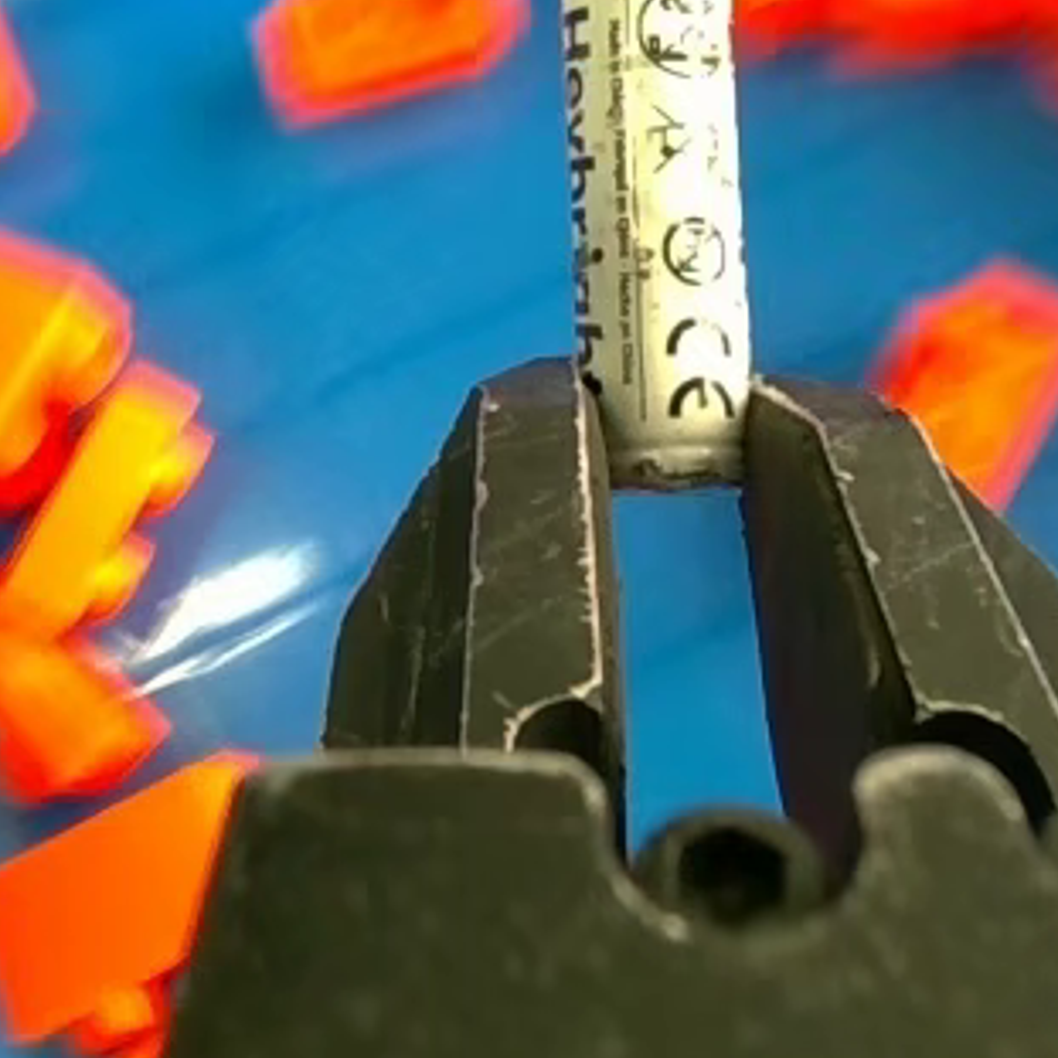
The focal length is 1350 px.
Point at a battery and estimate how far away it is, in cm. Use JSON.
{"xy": [648, 73], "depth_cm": 10.6}
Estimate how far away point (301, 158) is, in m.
0.209
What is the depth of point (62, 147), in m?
0.212
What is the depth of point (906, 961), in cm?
5.2
